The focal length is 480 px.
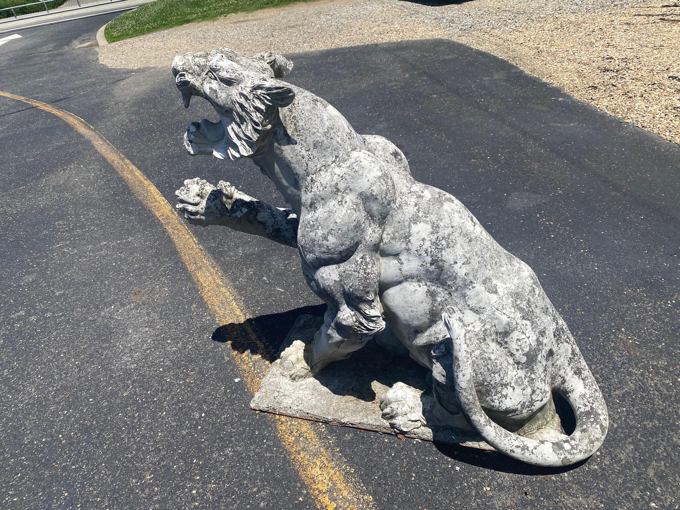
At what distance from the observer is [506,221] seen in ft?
16.5

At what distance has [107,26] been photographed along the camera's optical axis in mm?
13961

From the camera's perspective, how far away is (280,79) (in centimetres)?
363

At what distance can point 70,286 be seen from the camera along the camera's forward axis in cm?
475

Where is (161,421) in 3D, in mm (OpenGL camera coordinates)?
(-1243, -1160, -3379)

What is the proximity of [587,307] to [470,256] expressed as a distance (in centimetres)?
208

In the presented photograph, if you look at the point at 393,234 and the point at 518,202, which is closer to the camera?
the point at 393,234

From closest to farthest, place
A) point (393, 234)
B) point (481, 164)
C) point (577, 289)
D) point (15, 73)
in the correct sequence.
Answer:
point (393, 234), point (577, 289), point (481, 164), point (15, 73)

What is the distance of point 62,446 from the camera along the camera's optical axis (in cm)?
329

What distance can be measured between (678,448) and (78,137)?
8353mm

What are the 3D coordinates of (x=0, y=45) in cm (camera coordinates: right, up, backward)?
(-959, 593, -1369)

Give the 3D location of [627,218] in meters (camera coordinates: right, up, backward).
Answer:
(2.91, 0.37, -4.89)

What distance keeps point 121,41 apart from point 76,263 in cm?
968

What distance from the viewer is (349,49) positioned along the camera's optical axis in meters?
10.0

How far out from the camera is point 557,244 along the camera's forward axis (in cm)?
468

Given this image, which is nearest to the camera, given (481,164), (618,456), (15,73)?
(618,456)

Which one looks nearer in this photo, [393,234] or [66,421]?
[393,234]

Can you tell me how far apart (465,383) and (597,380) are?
1595 mm

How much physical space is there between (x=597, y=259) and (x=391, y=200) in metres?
2.93

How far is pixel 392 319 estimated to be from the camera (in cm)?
274

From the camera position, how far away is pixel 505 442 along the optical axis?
8.20ft

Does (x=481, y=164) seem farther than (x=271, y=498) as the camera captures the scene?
Yes

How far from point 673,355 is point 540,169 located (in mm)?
2883
